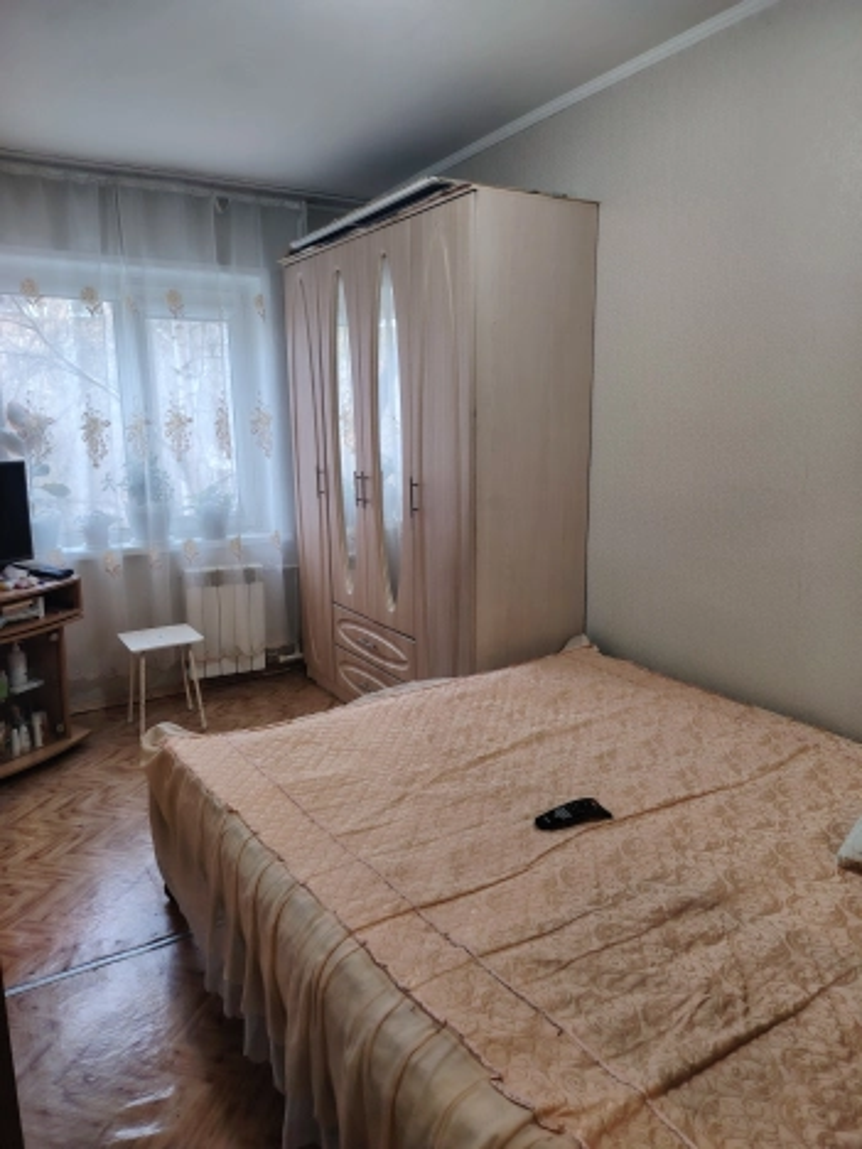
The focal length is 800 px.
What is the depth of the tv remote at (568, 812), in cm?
180.9
